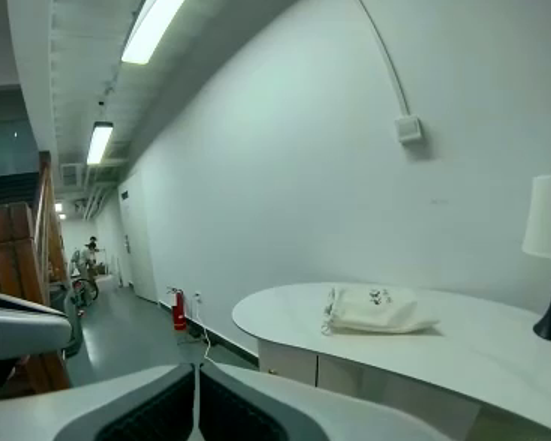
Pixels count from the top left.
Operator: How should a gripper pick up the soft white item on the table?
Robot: Pinch a raised fold and lift gently.
Operator: From where this photo was taken, how far away is the spot at column 316, row 146, in m? Reply in plain English.
Robot: The camera's distance to the spot at column 316, row 146 comes out to 1.13 meters.
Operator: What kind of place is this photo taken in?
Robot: It is an indoor space with pale walls, a grey floor and a white table with a rounded end.
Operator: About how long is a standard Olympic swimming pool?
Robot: A standard Olympic swimming pool is 50 metres long.
Operator: What's the z-distance of the spot at column 18, row 125 from the camera, in m? Reply in plain English.
Robot: Measured from the camera, the spot at column 18, row 125 is 2.50 meters away.
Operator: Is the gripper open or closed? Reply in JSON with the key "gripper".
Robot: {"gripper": "closed"}
Operator: Estimate depth: the cloth bag seen at column 377, row 311. Measure in m. Reply in plain English.
Robot: The cloth bag seen at column 377, row 311 sits 0.60 meters from the camera.
Operator: between the spot at column 21, row 75 and the spot at column 56, row 126 which is further from camera
Reply in plain English.
Robot: Of the spot at column 21, row 75 and the spot at column 56, row 126, the one farther from the camera is the spot at column 56, row 126.
